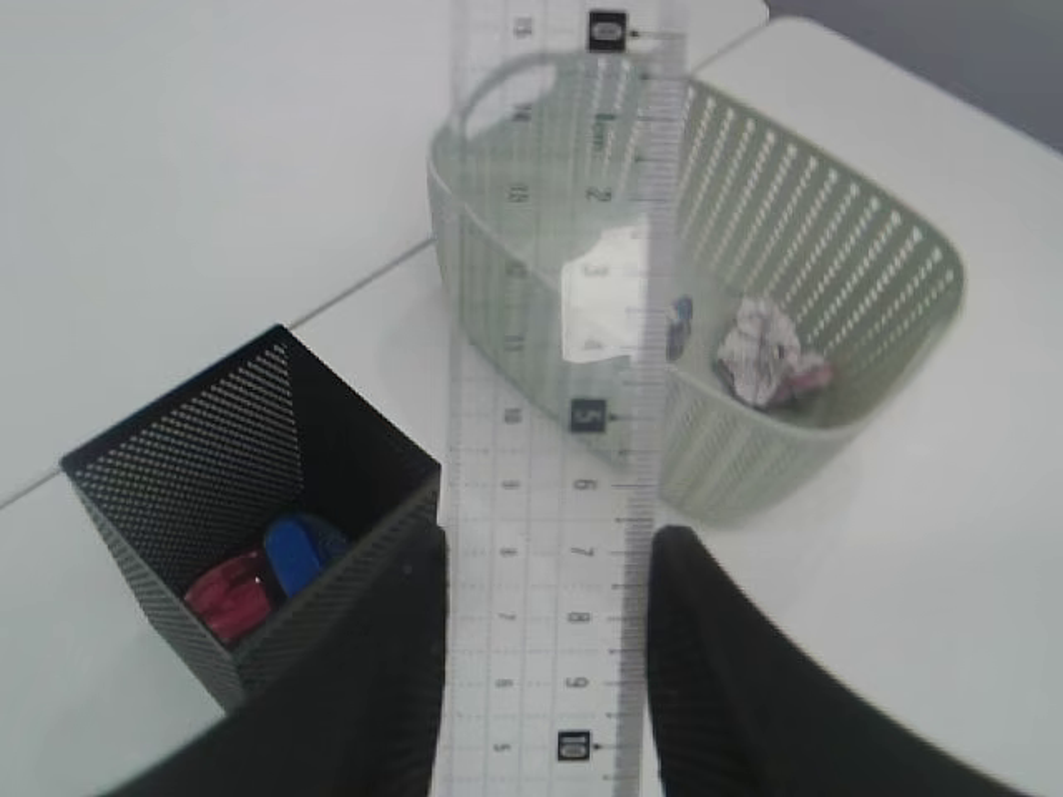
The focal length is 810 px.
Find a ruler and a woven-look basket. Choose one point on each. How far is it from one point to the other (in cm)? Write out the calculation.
Ruler: pixel (558, 150), depth ≈ 10.7 cm
Woven-look basket: pixel (781, 223), depth ≈ 40.1 cm
Difference across the image ≈ 12.5 cm
Depth difference = 40.1 - 10.7 = 29.4 cm
Total distance = √(difference across the image² + depth difference²) = √(12.5² + 29.4²) = 31.9 cm
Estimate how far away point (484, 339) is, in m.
0.11
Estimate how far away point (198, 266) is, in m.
0.40
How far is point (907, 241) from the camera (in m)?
0.36
